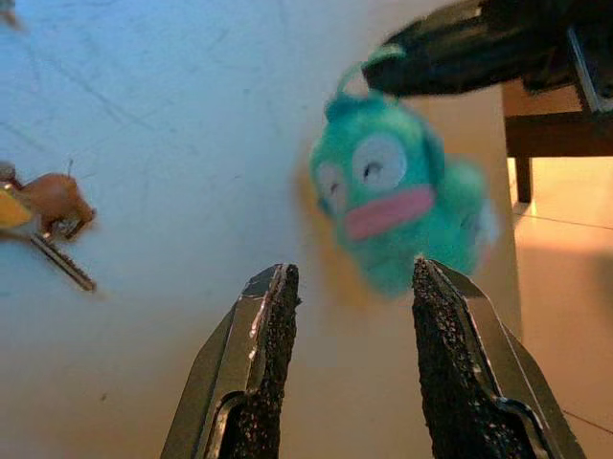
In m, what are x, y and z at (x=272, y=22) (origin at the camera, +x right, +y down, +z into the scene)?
(-0.020, -0.108, 0.202)

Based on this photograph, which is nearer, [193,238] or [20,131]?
[20,131]

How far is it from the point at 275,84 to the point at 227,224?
7.9 centimetres

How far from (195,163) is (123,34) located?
0.06 metres

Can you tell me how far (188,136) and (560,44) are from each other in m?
0.16

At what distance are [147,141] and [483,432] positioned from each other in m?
0.16

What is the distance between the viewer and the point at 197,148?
18.8 cm

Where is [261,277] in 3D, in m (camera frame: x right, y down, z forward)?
(-0.012, 0.012, 0.099)

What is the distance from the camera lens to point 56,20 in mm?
143

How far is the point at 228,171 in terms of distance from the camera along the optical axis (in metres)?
0.20

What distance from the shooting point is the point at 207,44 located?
0.598 feet

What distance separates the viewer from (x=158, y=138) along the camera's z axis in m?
0.17

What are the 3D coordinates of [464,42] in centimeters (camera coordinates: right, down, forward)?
(6.0, -7.3, 15.2)

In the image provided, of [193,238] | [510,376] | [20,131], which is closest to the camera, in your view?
[510,376]

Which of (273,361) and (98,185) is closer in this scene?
(273,361)

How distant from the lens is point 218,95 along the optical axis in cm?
19.1

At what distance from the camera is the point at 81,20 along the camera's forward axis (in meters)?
0.15

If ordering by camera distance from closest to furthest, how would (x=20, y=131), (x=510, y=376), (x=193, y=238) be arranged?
(x=510, y=376), (x=20, y=131), (x=193, y=238)

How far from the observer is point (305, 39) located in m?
0.22

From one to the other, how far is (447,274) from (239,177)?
0.14 m

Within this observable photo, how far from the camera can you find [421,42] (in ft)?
0.54

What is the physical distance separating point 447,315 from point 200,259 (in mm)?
143
